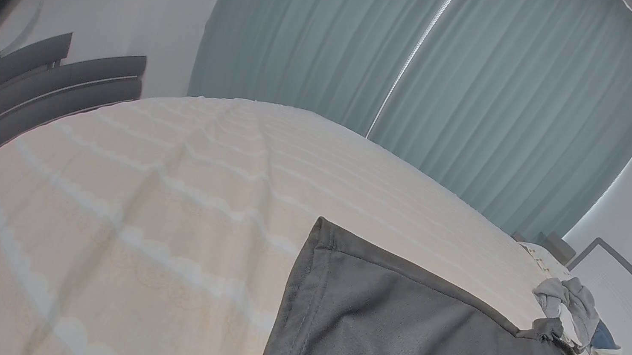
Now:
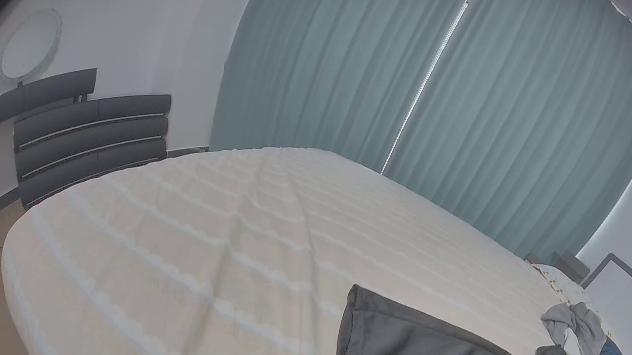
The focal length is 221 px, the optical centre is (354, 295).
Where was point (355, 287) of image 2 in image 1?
[320, 220]
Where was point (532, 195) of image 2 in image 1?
[522, 173]
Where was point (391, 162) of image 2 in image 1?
[376, 127]
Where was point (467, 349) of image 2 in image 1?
[464, 312]
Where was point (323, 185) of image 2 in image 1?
[297, 132]
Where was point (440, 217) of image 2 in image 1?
[426, 182]
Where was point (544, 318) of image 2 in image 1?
[536, 291]
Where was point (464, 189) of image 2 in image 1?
[452, 160]
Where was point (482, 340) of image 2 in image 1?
[480, 302]
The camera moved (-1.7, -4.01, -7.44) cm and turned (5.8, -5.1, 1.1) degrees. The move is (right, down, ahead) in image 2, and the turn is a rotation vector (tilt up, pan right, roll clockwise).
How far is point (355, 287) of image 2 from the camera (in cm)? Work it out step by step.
Match in image 1: (320, 220)
Lens distortion: small
With the camera's turn undone = (320, 220) rotated by (-5.8, 5.1, -1.1) degrees = (339, 245)
Shift in y = 245 - 287 = -42 px
Pixels from centre = 245 - 295 = -50 px
Depth = (focal length * move down - pixels from centre * move ahead) / shift = (221 * (-4.01) - (-50) * (-7.44)) / (-42) = (-886.21 - 372) / (-42) = -1258.21 / (-42) = 30.0 cm
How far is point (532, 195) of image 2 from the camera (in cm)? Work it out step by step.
Match in image 1: (522, 173)
Lens distortion: too large to triangulate
Estimated depth: about 124.3 cm
